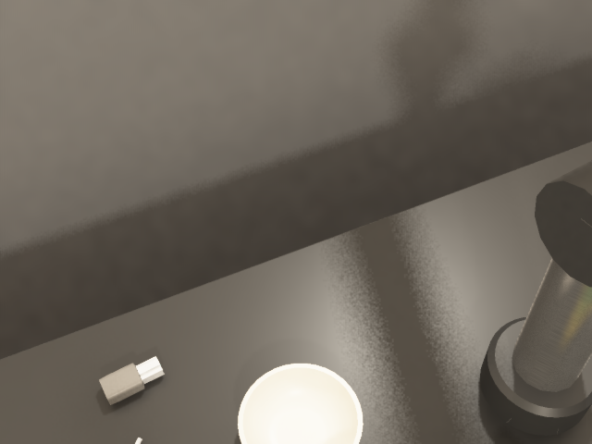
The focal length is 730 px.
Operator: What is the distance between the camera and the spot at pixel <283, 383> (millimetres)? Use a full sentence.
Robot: In camera coordinates, the spot at pixel <283, 383> has a depth of 476 mm.
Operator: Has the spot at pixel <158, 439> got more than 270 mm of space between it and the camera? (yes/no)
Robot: Yes.
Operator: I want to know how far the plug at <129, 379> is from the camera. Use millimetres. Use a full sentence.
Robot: The estimated depth of the plug at <129, 379> from the camera is 481 mm.
